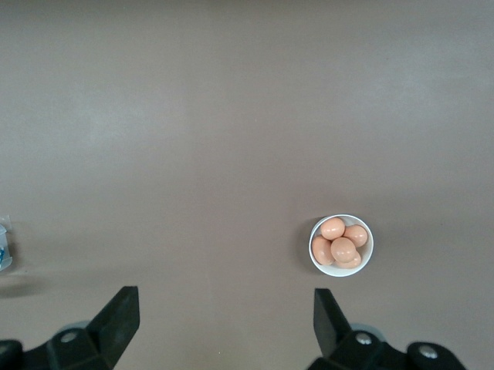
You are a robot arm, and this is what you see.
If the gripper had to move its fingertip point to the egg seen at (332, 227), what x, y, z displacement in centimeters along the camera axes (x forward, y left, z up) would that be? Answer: (37.3, -16.1, -1.5)
